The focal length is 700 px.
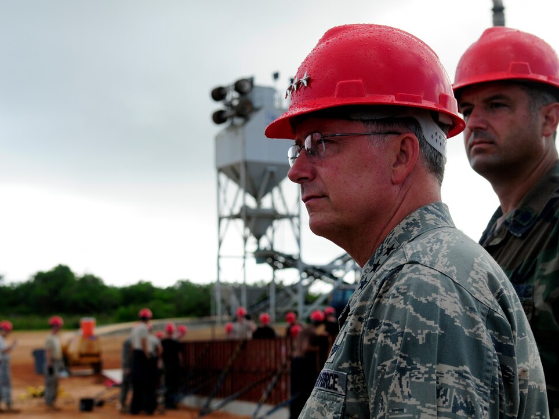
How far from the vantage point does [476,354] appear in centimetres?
146

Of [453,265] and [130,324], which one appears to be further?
[130,324]

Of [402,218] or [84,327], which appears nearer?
[402,218]

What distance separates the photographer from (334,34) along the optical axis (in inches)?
83.8

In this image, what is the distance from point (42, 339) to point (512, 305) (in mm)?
40429

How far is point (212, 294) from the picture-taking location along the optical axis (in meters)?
32.5

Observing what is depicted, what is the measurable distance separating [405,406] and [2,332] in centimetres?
1723

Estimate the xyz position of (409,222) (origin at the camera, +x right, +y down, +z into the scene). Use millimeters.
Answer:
(334, 34, 1806)

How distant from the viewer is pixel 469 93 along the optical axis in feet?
10.6

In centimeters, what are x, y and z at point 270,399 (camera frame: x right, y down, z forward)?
(-19, 407, 1499)

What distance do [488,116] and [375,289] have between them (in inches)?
70.1

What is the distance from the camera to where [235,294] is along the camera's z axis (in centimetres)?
3095

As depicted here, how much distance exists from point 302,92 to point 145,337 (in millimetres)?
14508

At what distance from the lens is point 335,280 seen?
30213 millimetres

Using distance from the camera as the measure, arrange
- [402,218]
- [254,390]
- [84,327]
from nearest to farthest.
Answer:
[402,218]
[254,390]
[84,327]

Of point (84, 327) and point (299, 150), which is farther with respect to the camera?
point (84, 327)

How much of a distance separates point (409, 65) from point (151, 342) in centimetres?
1495

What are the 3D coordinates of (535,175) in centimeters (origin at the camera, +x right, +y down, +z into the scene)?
(114, -15, 314)

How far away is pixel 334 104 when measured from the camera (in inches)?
74.1

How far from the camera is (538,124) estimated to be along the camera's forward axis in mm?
3117

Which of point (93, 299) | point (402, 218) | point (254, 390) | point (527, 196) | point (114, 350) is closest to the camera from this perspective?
point (402, 218)

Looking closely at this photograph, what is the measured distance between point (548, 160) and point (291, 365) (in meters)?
9.49

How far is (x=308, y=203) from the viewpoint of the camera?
6.47 ft
